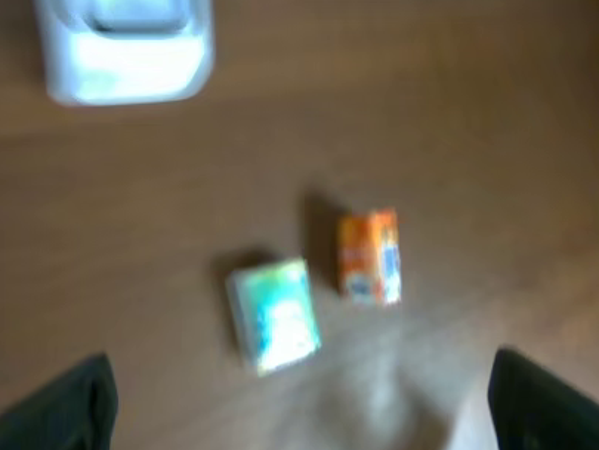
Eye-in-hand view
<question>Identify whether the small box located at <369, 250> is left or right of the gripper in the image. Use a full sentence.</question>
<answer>To line up with the small box located at <369, 250>, the gripper must shift right.</answer>
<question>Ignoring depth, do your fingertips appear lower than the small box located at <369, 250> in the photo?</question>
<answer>Yes.</answer>
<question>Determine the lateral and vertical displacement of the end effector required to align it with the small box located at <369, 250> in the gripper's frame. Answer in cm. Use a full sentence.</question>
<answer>The sideways and vertical offset from the gripper's axis to the small box located at <369, 250> is 5.1 centimetres right and 13.5 centimetres down.</answer>
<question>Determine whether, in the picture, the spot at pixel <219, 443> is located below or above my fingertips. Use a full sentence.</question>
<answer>The spot at pixel <219, 443> appears below the fingertips in the picture.</answer>
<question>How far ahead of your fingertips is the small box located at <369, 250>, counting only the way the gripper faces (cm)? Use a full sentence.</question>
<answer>Moving straight along its axis, the tool tip reaches the level of the small box located at <369, 250> after 26.9 centimetres.</answer>
